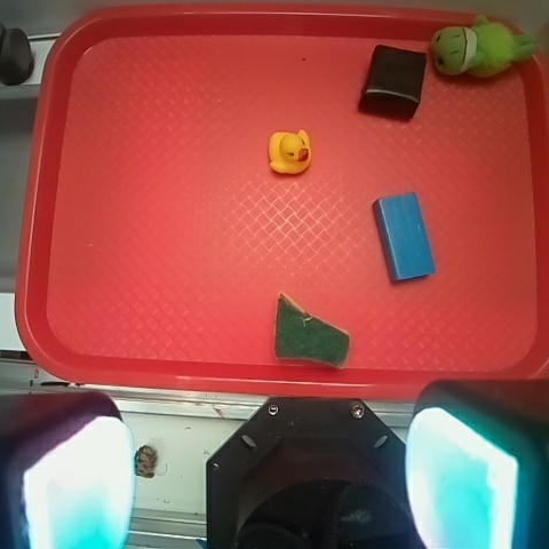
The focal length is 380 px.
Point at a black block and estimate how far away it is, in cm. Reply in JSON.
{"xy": [392, 80], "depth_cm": 26.7}
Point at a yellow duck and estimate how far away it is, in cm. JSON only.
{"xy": [292, 150], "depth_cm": 27.2}
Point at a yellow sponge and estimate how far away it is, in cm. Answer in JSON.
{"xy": [310, 333], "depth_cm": 24.6}
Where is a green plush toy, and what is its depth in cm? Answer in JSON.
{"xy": [476, 47], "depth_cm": 26.1}
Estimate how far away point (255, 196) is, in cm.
28.6
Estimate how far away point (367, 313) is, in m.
0.272
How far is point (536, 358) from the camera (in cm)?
25.7
